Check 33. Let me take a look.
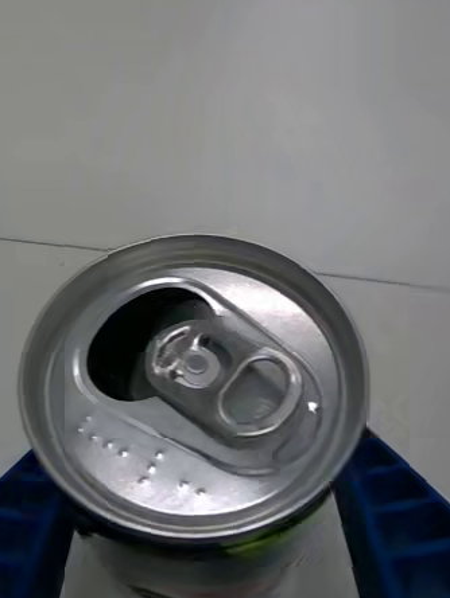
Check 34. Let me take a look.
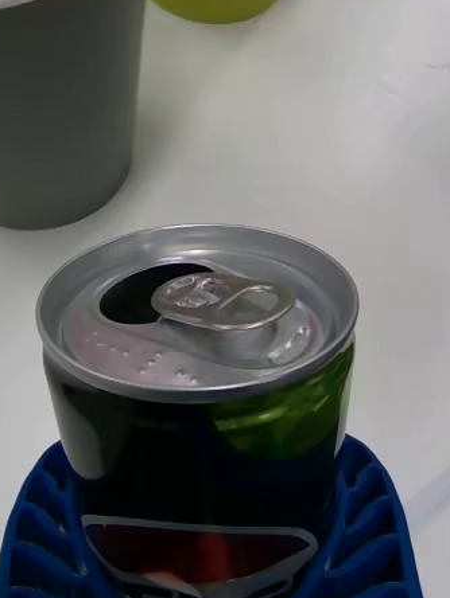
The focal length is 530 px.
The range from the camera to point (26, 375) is 37 centimetres.
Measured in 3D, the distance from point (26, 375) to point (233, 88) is 32 centimetres.
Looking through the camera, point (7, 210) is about 39 centimetres away.
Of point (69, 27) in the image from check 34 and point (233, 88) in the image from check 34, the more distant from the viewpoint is point (233, 88) in the image from check 34.
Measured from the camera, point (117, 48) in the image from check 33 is 35 centimetres away.
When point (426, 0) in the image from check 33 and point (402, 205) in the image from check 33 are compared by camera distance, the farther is point (426, 0) in the image from check 33.
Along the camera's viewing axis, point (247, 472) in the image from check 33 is 9 centimetres out.
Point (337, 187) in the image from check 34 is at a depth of 47 centimetres.
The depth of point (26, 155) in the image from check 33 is 27 centimetres.
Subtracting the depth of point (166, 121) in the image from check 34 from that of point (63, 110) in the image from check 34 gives -18 centimetres.
